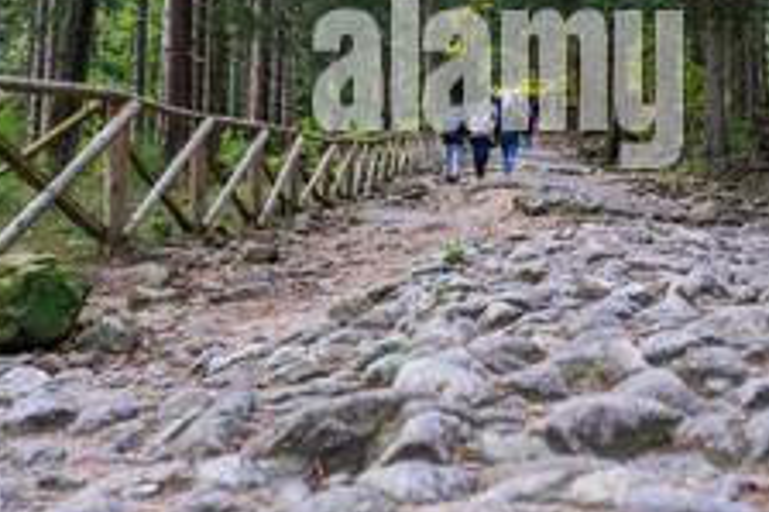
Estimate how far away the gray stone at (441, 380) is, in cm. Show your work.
Edge pixels: (397, 371), (490, 387)
Actual span ≈ 28.0 cm
Span in the image = √((490 - 397)² + (387 - 371)²) = 94 px
Focal length ≈ 1030 px
Depth = focal length × actual span / span in the image = 1030 × 28.0 / 94 = 306.8 cm
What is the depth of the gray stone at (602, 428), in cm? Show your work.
Edge pixels: (543, 425), (678, 425)
Actual span ≈ 35.0 cm
Span in the image = 678 - 543 = 135 px
Depth = focal length × actual span / span in the image = 1030 × 35.0 / 135 = 267.0 cm
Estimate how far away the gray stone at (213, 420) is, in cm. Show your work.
Edge pixels: (186, 457), (251, 392)
Actual span ≈ 26.3 cm
Span in the image = √((251 - 186)² + (457 - 392)²) = 92 px
Depth = focal length × actual span / span in the image = 1030 × 26.3 / 92 = 294.4 cm
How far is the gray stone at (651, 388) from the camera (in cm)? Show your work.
Edge pixels: (621, 380), (699, 404)
Actual span ≈ 23.2 cm
Span in the image = √((699 - 621)² + (404 - 380)²) = 82 px
Depth = focal length × actual span / span in the image = 1030 × 23.2 / 82 = 291.4 cm
